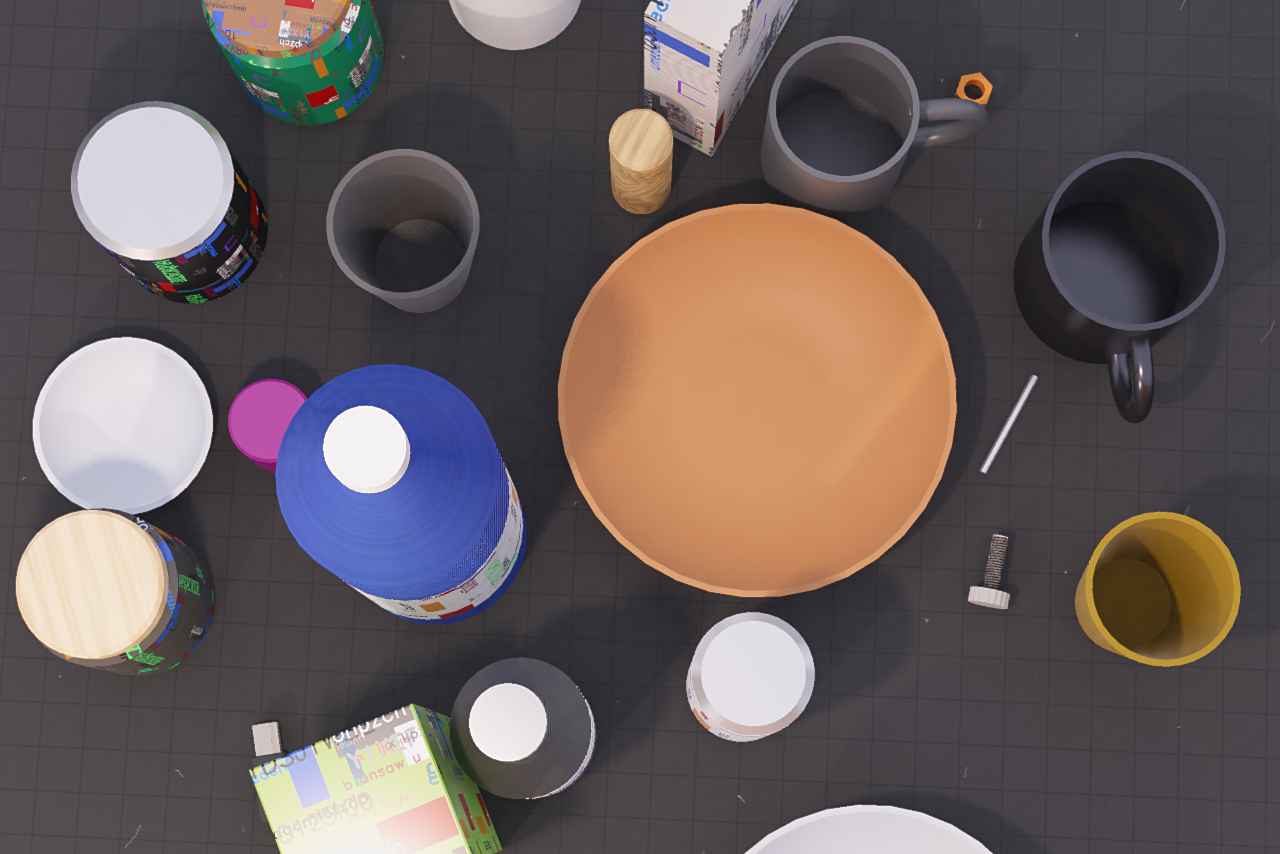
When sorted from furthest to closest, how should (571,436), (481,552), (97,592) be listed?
1. (571,436)
2. (97,592)
3. (481,552)

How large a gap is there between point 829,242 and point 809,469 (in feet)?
0.363

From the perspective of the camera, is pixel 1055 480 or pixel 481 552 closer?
pixel 481 552

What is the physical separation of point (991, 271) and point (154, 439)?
1.376ft

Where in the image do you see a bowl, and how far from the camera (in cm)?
[122,425], 120.8 cm

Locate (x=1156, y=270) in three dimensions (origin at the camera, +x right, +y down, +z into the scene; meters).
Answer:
(0.255, -0.077, 1.218)

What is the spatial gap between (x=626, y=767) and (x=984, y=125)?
0.353 metres

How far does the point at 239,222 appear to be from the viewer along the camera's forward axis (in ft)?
3.771

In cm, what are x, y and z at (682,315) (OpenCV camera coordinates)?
(2.1, -5.5, 121.1)

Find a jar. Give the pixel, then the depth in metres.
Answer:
(114, 593), 1.081 metres

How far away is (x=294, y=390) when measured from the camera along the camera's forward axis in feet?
3.833

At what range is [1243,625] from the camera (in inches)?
47.10

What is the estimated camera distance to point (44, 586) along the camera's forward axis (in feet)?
3.548

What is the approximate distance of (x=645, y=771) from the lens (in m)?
1.187

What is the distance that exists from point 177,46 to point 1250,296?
54.8cm

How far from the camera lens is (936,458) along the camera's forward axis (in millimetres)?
1171

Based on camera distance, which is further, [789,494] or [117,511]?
[789,494]

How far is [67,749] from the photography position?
3.900ft

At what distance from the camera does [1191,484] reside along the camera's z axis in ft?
3.958
